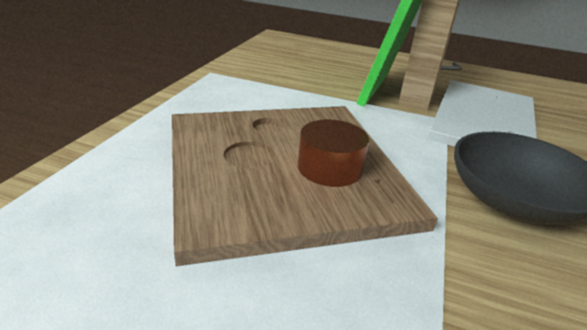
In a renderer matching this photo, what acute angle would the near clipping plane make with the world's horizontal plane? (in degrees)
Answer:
57 deg
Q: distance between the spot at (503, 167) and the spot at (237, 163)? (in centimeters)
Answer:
22.9 centimeters
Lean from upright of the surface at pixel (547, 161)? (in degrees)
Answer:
34 deg
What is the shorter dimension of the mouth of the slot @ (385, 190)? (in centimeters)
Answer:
0.6 centimeters
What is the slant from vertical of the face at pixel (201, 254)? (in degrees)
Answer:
0 deg
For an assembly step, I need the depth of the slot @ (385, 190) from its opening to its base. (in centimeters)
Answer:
0.4 centimeters
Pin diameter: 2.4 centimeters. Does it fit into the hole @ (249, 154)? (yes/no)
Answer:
Yes
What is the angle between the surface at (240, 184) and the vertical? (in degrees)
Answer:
90 deg
